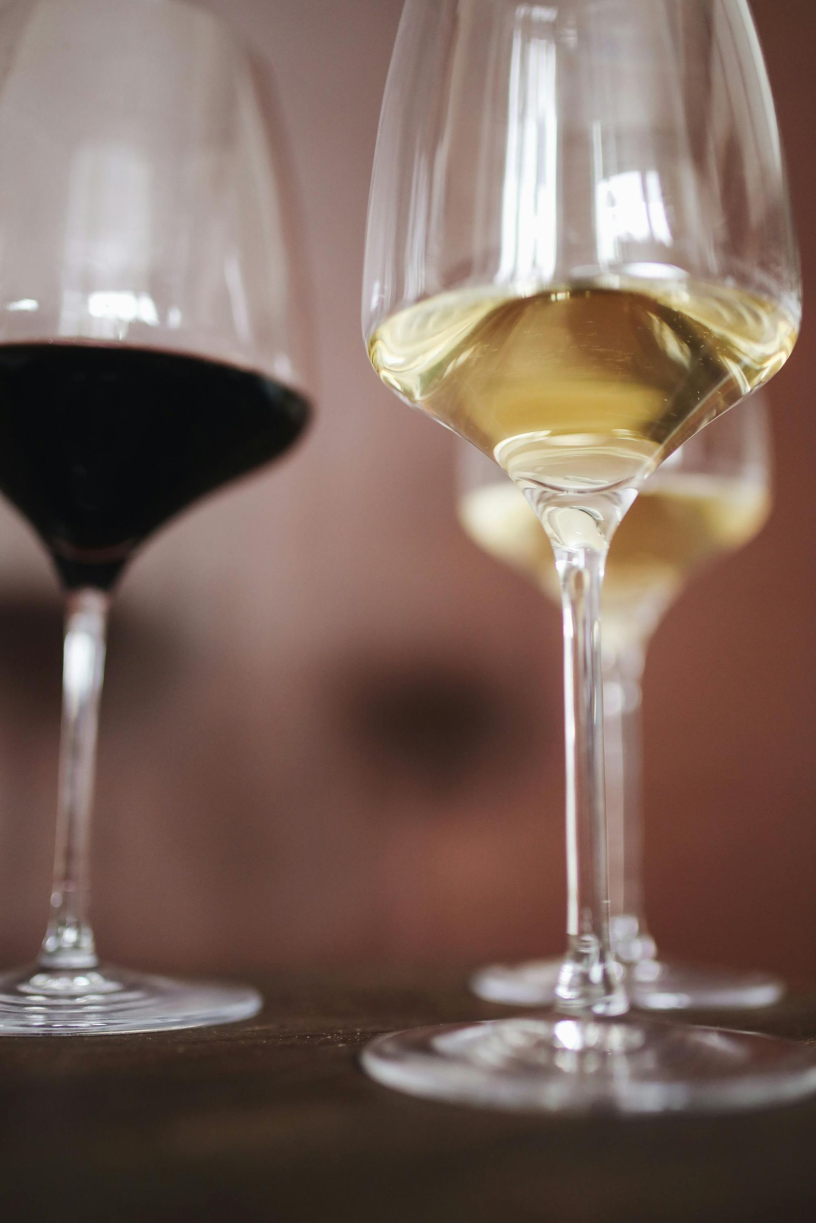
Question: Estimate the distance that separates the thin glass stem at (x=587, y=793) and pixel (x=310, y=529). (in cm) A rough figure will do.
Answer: Roughly 28 centimetres in a straight line.

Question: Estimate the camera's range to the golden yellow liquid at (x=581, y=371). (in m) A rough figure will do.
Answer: Roughly 0.33 metres from the viewpoint.

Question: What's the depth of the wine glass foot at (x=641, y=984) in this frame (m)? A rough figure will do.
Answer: It's about 0.47 metres away.

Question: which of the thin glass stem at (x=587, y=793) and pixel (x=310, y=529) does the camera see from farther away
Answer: Pixel (x=310, y=529).

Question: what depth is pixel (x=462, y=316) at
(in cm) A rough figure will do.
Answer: I'd estimate 34 centimetres.

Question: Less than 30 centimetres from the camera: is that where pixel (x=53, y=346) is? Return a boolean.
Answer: False

